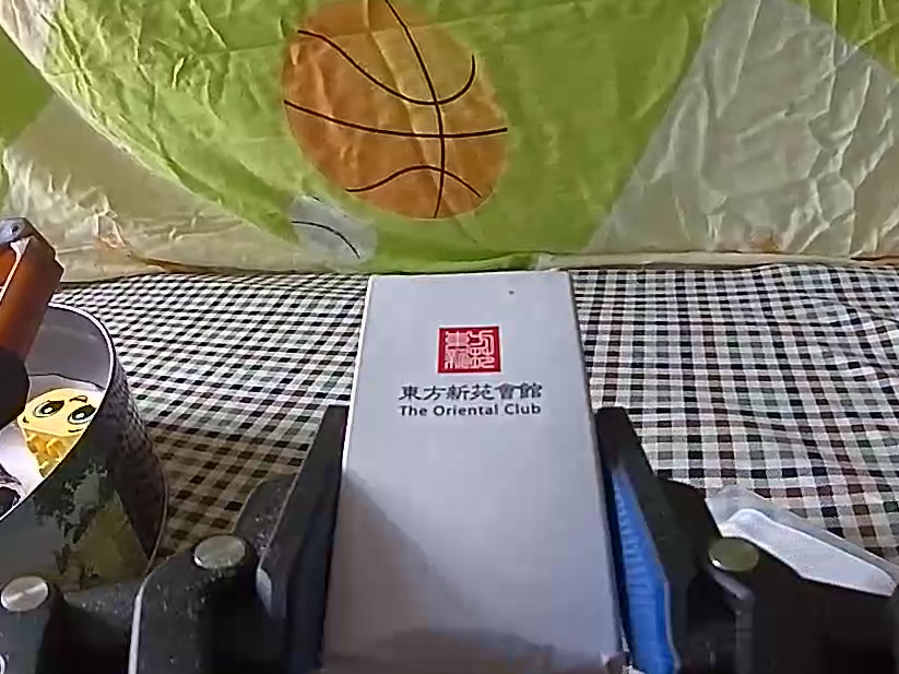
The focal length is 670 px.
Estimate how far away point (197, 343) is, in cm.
42.9
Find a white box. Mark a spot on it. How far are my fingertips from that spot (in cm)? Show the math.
Where the fingertips would meet: pixel (476, 435), depth ≈ 12.9 cm
White box: pixel (472, 576), depth ≈ 8.7 cm
Ahead = object depth − fingertip depth = 8.7 − 12.9 = -4.2 cm
Right of the fingertips ≈ -0.1 cm
Down from the fingertips ≈ 0.9 cm
Straight-line distance = √(ahead² + right² + down²) = √((-4.2)² + (-0.1)² + 0.9²) = 4.3 cm
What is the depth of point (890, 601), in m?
0.065
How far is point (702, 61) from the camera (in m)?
0.416
